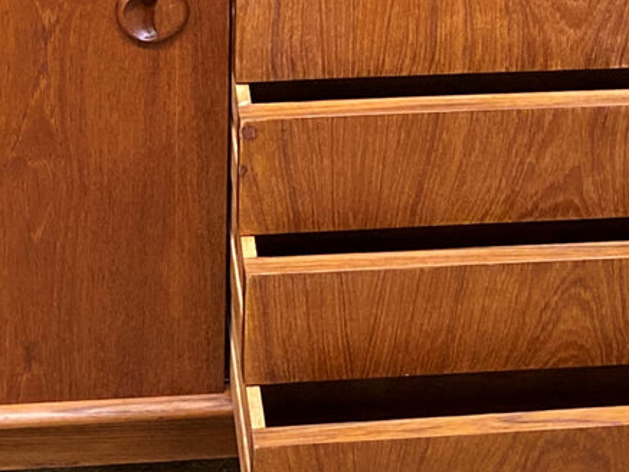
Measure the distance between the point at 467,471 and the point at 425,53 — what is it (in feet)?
1.04

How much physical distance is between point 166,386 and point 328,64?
357 mm

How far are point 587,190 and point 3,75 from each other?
44 centimetres

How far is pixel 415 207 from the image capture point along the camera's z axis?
4.48 feet

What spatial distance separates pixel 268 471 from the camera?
135 centimetres

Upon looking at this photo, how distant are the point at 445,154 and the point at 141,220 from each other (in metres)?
0.25

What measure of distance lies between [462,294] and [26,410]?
394 mm

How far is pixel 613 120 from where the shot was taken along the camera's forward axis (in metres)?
1.34

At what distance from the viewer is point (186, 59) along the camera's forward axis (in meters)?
1.34

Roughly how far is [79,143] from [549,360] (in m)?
0.40

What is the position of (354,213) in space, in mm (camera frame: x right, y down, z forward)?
(29, -17, 1359)

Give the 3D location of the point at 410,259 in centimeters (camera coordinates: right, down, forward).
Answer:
(7, 2, 136)

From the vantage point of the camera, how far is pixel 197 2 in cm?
131

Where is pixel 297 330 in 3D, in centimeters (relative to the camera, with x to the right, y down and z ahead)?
(-1, 7, 137)

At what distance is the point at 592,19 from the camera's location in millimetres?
1328

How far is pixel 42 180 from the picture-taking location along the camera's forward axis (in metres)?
1.39

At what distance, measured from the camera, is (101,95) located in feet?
4.43

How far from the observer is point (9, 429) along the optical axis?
1604 mm
